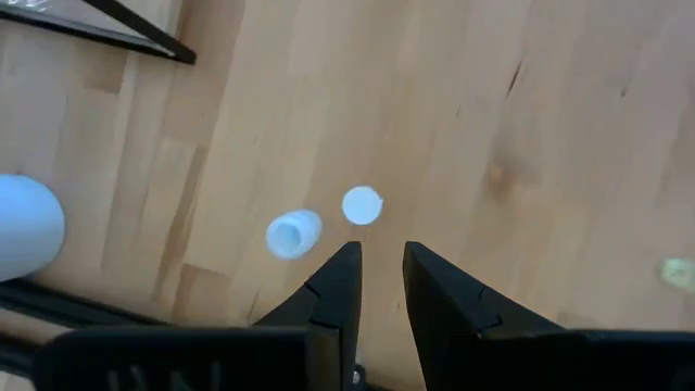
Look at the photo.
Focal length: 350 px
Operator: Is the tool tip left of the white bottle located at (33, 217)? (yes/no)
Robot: no
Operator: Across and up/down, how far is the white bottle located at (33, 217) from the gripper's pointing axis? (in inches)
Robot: It's 11.2 inches left and 2.5 inches down.
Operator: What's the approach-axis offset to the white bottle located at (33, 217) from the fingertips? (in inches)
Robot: 7.1 inches more.
